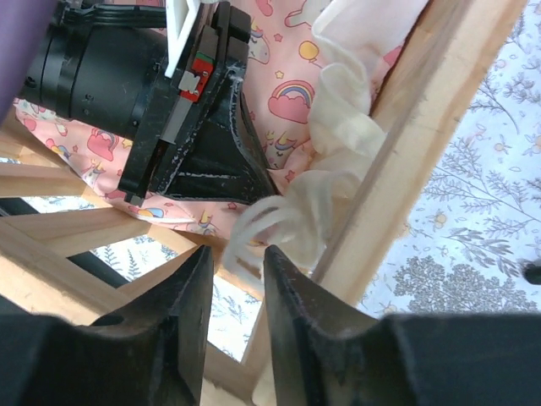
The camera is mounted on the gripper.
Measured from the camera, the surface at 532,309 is 41.9 centimetres away.
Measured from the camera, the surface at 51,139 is 30.9 centimetres away.
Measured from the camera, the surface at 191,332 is 9.0 centimetres away.
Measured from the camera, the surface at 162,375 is 6.1 centimetres away.
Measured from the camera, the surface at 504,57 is 41.6 centimetres away.
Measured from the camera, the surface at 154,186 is 20.8 centimetres away.
